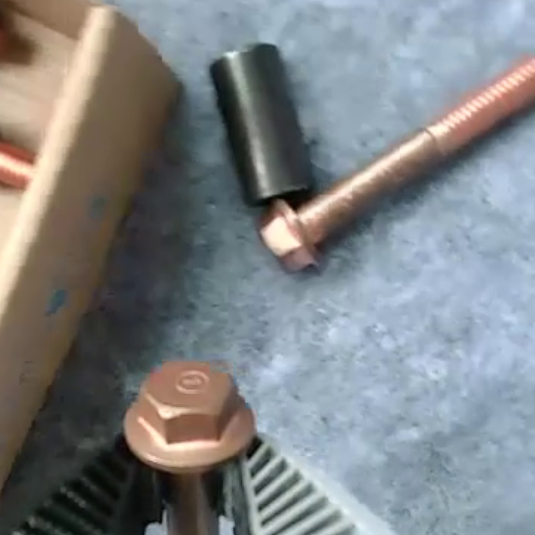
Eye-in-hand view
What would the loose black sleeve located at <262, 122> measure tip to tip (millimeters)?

About 35 mm.

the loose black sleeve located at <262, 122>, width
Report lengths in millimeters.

About 17 mm.

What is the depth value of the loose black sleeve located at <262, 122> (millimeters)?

About 157 mm.

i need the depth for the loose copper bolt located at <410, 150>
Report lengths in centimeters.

About 15.7 cm.

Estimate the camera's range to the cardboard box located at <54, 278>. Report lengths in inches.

About 6.0 in.

